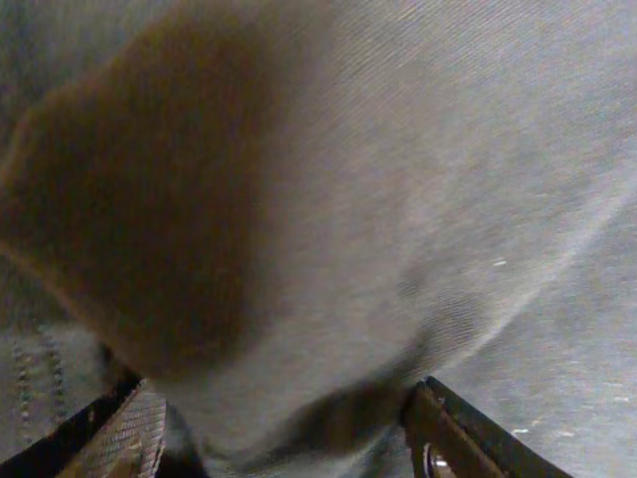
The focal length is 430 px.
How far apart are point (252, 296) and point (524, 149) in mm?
70

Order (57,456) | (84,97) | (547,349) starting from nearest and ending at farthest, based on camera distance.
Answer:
(57,456), (84,97), (547,349)

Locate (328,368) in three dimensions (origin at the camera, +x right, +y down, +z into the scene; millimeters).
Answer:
(2, 31, 102)

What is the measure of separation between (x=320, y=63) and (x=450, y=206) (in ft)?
0.14

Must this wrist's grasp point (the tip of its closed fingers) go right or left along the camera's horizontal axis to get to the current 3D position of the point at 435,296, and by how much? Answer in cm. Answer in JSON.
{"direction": "right", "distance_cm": 3.5}

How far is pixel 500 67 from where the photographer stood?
0.10m

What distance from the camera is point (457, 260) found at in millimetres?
101

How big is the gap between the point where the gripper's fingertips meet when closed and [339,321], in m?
0.02

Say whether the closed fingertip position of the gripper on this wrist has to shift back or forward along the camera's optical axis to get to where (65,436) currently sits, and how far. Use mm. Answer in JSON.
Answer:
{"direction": "back", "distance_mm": 34}

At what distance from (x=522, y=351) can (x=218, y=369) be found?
0.08 m

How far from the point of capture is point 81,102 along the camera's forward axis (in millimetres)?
85

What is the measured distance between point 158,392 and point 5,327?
1.57 inches

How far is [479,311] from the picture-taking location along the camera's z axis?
0.345 ft

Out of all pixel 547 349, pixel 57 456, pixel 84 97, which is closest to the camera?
pixel 57 456

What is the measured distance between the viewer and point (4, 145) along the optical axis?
0.09 m

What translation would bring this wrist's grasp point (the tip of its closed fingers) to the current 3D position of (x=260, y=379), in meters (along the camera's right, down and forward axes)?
(-0.006, -0.001, 0.005)

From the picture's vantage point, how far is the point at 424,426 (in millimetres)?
88

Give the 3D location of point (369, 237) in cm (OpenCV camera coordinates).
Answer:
(1.1, 0.0, 9.8)

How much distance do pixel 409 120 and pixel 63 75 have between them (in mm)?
73

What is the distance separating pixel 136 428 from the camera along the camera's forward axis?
0.08m

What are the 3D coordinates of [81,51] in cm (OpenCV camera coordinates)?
(-4.8, -3.8, 8.4)

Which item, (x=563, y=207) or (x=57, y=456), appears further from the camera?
(x=563, y=207)

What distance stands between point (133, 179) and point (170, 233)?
0.01m

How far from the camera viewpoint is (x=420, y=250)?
0.10 m

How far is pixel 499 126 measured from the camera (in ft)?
0.33
